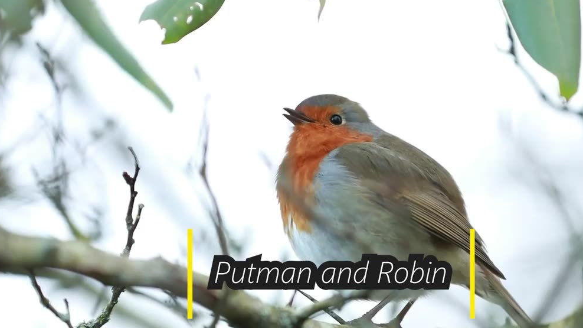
Which lies at the greater depth: the spot at (307, 126) or the green leaf at (103, 32)?
Answer: The spot at (307, 126)
How far back from the lens is the bare twig at (128, 244)? Roughly is fine.
Answer: Roughly 493mm
Less than 400mm from the camera: is that where the spot at (376, 236) is? (yes/no)
Answer: No
How far is the spot at (26, 12) from where the picture was taken? Roughly is fine.
Answer: Roughly 504mm
Using depth, how far is the spot at (307, 126) from the green leaf at (103, 32)? Roughly is fine.
Answer: Roughly 208mm
Give the depth of the spot at (446, 240) relative to the camera. Roughly is fine.
Answer: Roughly 568mm
Can you measure the bare twig at (128, 244) to the spot at (376, 236)? Roughly is fine.
Answer: Roughly 105mm
